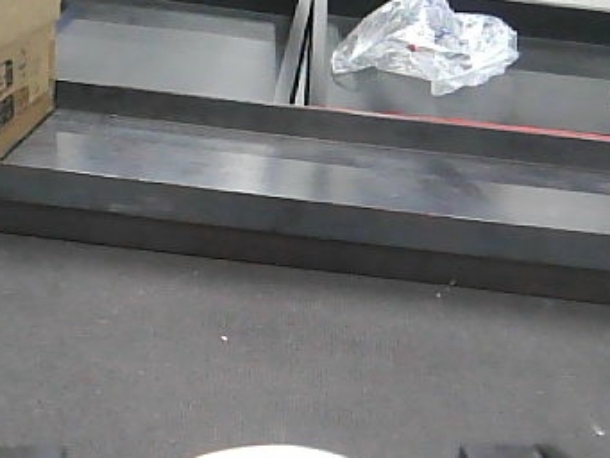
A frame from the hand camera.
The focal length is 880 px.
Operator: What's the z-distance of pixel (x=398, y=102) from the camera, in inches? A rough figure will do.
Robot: 59in
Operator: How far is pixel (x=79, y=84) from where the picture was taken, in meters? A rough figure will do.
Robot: 1.05m
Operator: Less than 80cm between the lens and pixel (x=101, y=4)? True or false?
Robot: false
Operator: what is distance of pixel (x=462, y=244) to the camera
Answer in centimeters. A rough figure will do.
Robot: 84cm
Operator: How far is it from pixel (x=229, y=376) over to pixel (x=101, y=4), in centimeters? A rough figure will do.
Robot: 118cm
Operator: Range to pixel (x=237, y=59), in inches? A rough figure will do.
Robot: 61in
